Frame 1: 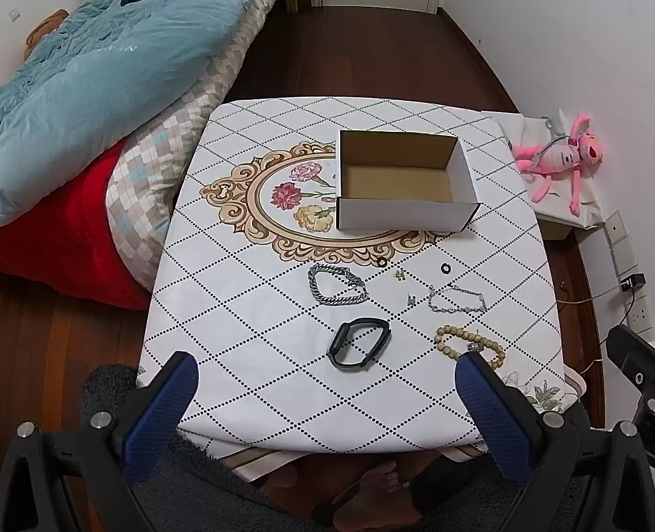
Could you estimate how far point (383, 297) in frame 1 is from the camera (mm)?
371

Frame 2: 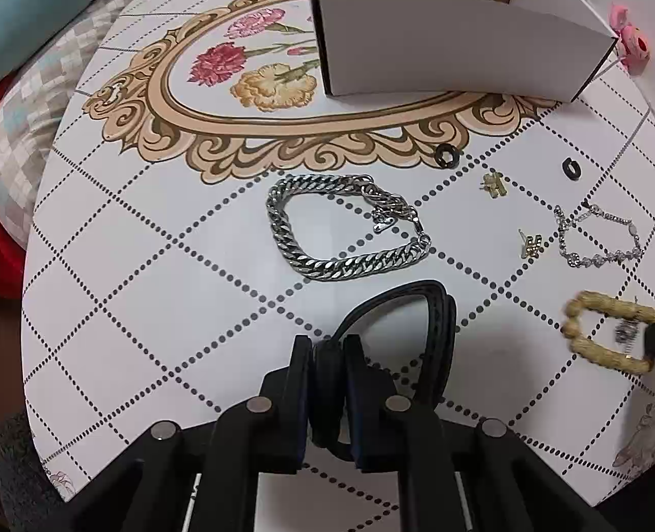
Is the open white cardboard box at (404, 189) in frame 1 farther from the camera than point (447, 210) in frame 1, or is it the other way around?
open white cardboard box at (404, 189) in frame 1

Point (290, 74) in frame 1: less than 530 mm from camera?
Nope

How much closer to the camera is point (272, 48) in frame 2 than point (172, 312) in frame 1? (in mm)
191

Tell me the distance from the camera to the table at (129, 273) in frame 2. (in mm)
145

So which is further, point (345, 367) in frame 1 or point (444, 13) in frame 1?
point (444, 13) in frame 1

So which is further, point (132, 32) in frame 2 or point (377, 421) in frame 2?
point (132, 32) in frame 2

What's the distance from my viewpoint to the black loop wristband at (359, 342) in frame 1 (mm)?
349

